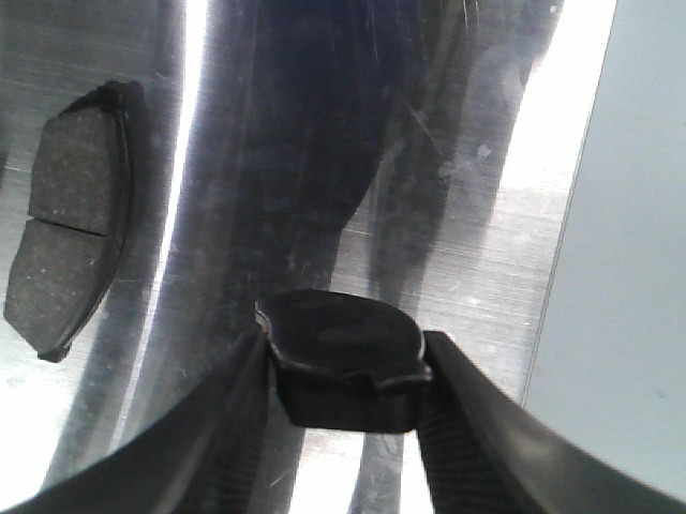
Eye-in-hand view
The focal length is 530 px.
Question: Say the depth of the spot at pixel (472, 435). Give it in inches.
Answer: Approx. 3.1 in.

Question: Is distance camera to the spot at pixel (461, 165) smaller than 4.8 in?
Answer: No.

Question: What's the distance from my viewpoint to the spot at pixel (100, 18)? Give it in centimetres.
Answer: Approx. 21.3 cm.

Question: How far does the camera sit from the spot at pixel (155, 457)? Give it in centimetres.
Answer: Approx. 6.8 cm.

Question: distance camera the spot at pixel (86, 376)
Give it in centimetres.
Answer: Approx. 22.7 cm.

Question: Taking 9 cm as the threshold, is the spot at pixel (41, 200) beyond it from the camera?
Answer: Yes.

